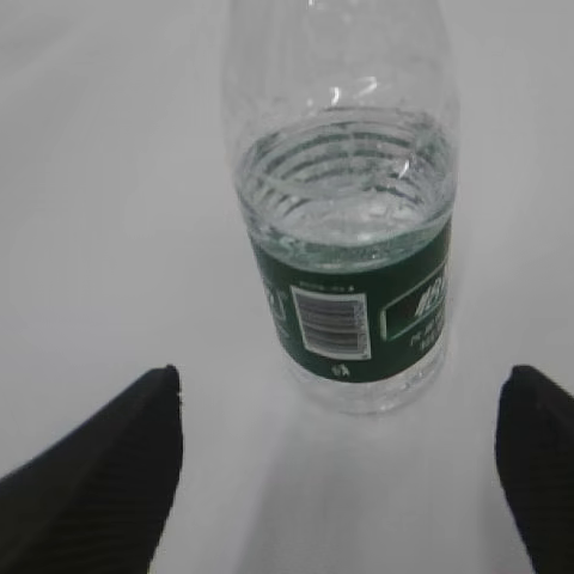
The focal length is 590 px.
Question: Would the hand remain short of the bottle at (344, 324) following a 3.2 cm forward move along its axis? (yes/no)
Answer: Yes.

